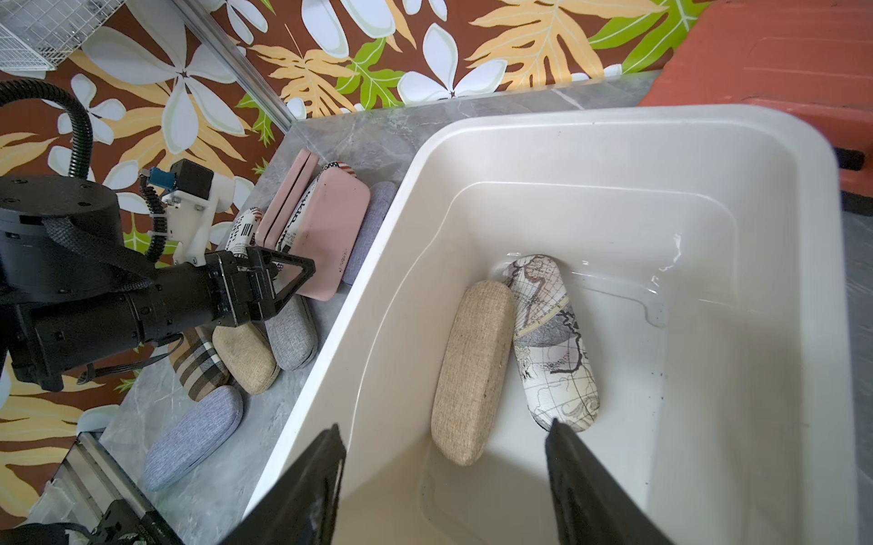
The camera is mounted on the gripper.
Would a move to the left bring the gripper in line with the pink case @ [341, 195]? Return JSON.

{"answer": true}

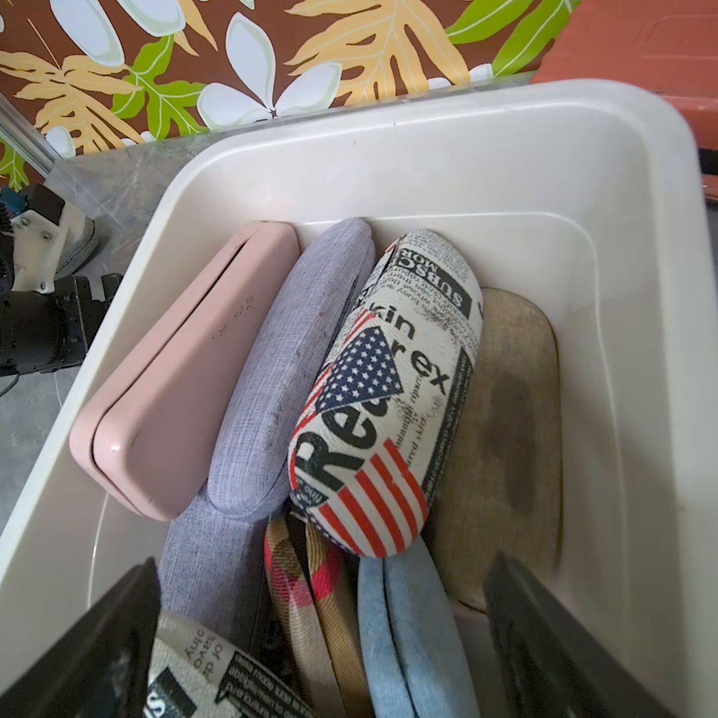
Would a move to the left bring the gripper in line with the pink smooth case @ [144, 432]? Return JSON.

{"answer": true}

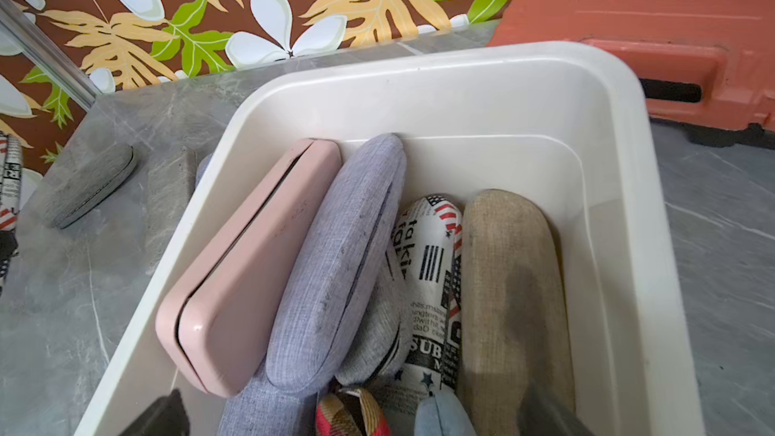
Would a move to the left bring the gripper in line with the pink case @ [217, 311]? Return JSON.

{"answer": true}

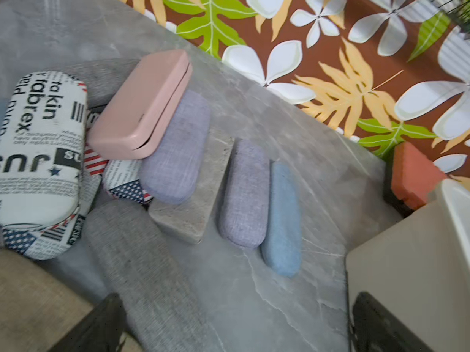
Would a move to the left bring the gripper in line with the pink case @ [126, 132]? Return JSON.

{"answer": true}

